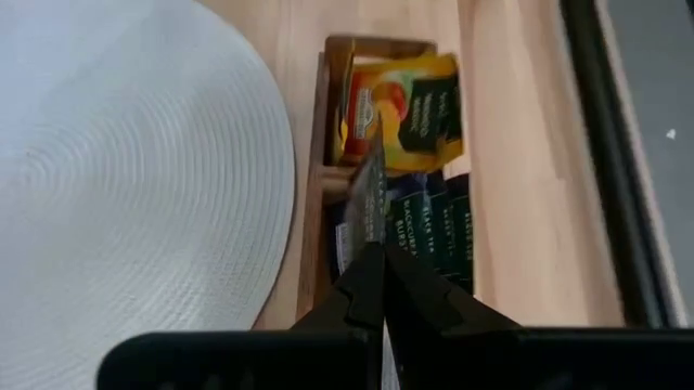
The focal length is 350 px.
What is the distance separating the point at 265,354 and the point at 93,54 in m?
0.328

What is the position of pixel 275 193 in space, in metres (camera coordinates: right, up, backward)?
(-0.052, 0.003, -0.240)

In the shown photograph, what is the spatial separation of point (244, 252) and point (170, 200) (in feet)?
0.207

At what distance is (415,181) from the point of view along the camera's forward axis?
0.629 feet

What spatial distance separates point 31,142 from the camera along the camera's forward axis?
0.789 ft

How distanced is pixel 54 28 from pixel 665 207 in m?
0.485

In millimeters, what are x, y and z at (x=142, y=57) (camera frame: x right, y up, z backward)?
(-164, 109, -269)

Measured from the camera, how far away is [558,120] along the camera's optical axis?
0.914 feet

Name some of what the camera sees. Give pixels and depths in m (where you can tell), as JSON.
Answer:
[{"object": "wooden tray", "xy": [311, 234]}, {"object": "orange mango packet", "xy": [403, 112], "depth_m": 0.206}]

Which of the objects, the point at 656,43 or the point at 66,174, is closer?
the point at 66,174

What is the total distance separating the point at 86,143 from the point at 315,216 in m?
0.178

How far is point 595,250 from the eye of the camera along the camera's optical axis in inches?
9.64

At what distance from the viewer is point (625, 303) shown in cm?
23.2

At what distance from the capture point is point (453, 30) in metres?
0.301

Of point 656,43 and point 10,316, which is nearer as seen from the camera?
point 10,316

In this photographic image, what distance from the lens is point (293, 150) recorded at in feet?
0.824

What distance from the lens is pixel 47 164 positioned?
0.236 m

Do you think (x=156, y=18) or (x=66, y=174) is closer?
(x=66, y=174)
